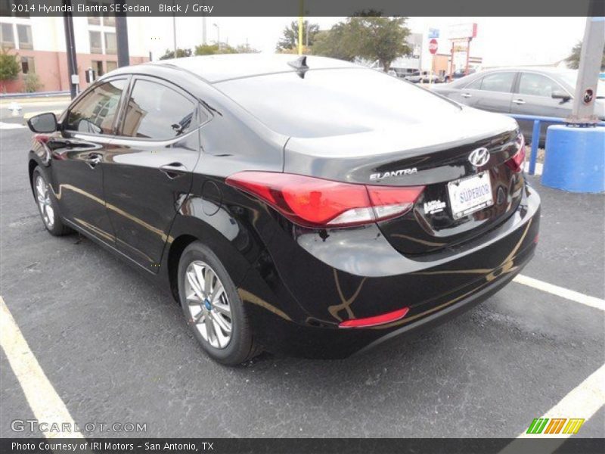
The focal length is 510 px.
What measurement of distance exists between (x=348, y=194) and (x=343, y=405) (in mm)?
1069

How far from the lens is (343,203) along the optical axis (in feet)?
6.77

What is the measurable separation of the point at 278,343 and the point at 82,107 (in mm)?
2778

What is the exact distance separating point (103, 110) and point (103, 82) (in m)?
0.28

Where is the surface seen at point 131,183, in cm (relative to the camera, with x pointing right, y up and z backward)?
(-103, 26, -309)

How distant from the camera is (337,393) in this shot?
256 cm

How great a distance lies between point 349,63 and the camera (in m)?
3.54

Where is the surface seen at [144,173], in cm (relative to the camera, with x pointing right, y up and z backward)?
(-92, 31, -297)

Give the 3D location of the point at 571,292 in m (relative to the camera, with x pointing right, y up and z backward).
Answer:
(1.85, -0.45, -3.54)

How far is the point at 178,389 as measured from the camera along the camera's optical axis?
103 inches

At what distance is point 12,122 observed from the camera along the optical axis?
51.8 ft

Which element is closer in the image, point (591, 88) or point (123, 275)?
point (123, 275)

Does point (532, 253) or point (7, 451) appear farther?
point (532, 253)

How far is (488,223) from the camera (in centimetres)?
249

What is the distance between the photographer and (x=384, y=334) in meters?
2.19

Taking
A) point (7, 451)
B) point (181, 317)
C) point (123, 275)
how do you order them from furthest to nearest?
1. point (123, 275)
2. point (181, 317)
3. point (7, 451)

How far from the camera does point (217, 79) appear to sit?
284 centimetres

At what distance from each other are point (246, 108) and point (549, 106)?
7097mm

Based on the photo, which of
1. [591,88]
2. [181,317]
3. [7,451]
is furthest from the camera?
[591,88]

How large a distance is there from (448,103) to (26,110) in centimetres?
2459

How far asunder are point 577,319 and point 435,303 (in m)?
1.45

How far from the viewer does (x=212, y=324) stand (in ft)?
9.00
